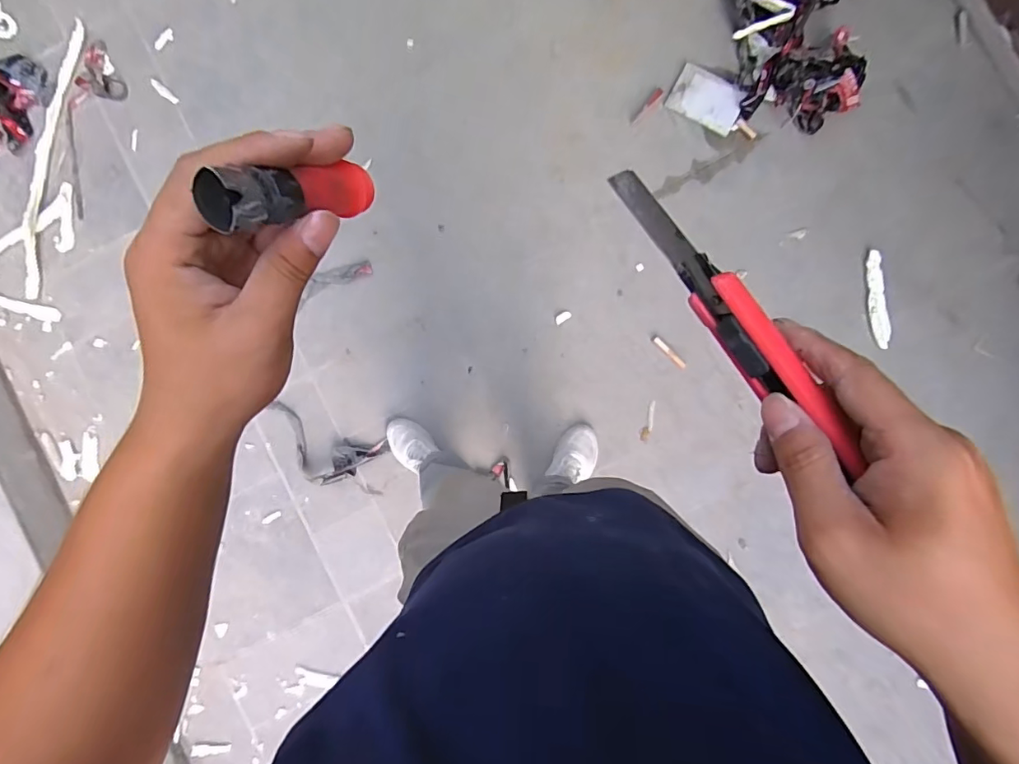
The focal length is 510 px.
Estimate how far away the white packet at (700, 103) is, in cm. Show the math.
Opposite edges: (671, 88), (738, 123)
Physical size across the line of sight ≈ 20.4 cm
Apparent size = √((738 − 671)² + (123 − 88)²) = 76 px
Depth = focal length × physical size / apparent size = 510 × 20.4 / 76 = 136.9 cm
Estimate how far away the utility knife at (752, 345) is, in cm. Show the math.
Opposite edges: (620, 171), (857, 477)
Physical size across the line of sight ≈ 19.5 cm
Apparent size = √((857 − 620)² + (477 − 171)²) = 387 px
Depth = focal length × physical size / apparent size = 510 × 19.5 / 387 = 25.7 cm
